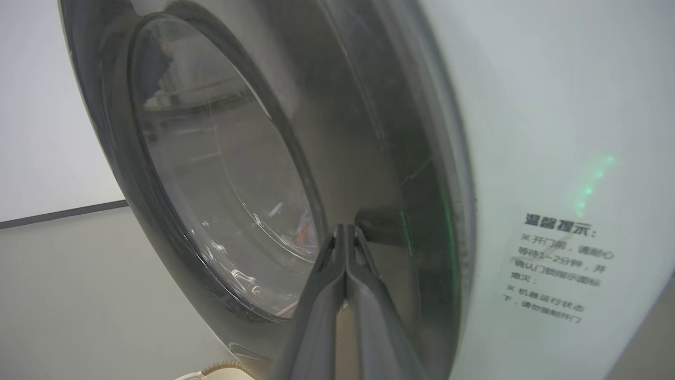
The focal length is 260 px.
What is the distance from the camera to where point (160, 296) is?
714 millimetres

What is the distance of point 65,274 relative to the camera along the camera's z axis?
2.644 ft

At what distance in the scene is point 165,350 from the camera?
564mm

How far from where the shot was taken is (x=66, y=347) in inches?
22.69

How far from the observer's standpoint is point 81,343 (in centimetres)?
58.3

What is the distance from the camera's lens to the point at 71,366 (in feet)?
1.745

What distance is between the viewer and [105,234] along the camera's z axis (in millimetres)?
1019
